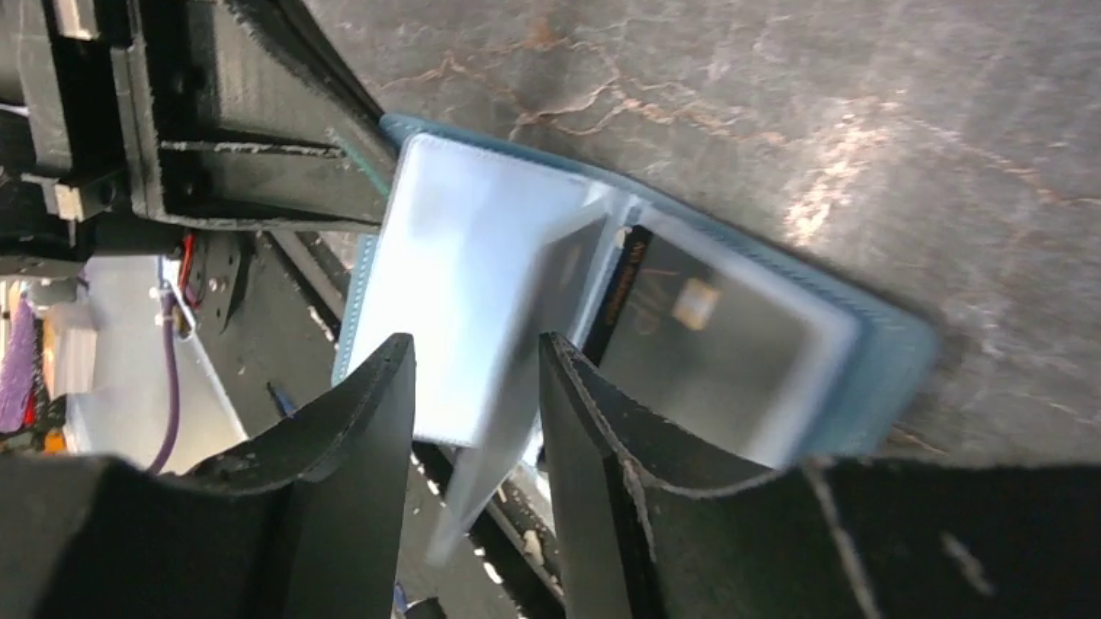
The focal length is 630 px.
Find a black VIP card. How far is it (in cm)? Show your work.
Position in the image: (696, 343)
Edge pixels: (606, 292), (779, 389)
Size in the image = sqrt((779 - 606)^2 + (389 - 292)^2) = 198 px
Actual size: about 5.4 cm
Depth = focal length * actual size / size in the image = 630 * 5.4 / 198 = 17.2 cm
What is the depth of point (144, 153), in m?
0.168
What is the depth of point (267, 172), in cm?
18.3
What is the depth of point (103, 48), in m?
0.162
